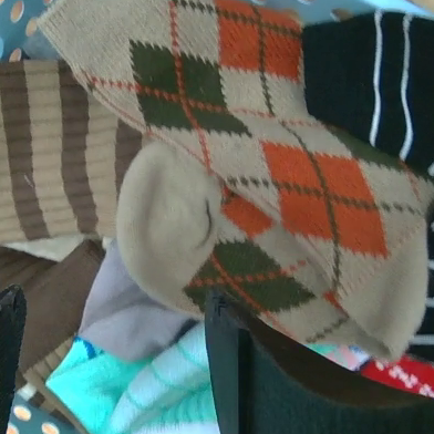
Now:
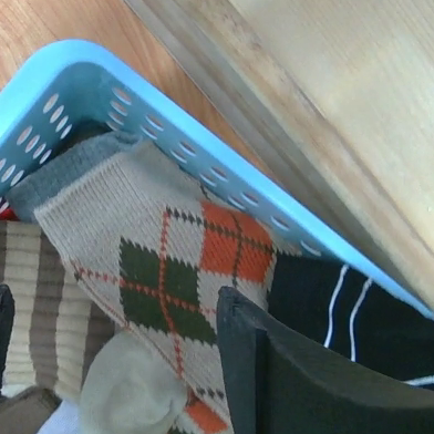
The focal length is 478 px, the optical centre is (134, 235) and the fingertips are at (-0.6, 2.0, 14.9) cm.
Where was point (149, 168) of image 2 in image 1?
out of view
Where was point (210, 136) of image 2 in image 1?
out of view
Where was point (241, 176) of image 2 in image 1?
out of view
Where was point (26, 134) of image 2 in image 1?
out of view
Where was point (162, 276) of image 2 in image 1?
[180, 77]
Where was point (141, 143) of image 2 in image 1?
out of view
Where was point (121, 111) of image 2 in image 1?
out of view
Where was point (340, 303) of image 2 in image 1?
[386, 72]
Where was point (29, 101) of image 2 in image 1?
out of view
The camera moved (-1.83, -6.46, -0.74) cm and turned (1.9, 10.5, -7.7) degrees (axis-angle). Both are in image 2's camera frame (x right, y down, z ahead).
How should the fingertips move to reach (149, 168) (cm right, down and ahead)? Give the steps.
In image 1: out of view, so can't triangulate
Depth by eye ~ 17.3 cm
Right of the camera = (x - centre x) * depth / focal length = (149 - 134) * 17.3 / 478 = 0.5 cm
Down from the camera = (y - centre y) * depth / focal length = (168 - 235) * 17.3 / 478 = -2.4 cm
Offset = (right, down, depth) - fingertips = (0.5, -2.4, 17.3) - (-0.6, 2.0, 14.9) = (1.1, -4.4, 2.4) cm
Between the fingers? no
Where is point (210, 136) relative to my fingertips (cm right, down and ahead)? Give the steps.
In image 1: out of view, so can't triangulate
Depth by eye ~ 15.9 cm
Right of the camera = (x - centre x) * depth / focal length = (210 - 134) * 15.9 / 478 = 2.5 cm
Down from the camera = (y - centre y) * depth / focal length = (136 - 235) * 15.9 / 478 = -3.3 cm
Offset = (right, down, depth) - fingertips = (2.5, -3.3, 15.9) - (-0.6, 2.0, 14.9) = (3.1, -5.3, 1.0) cm
Between the fingers? no
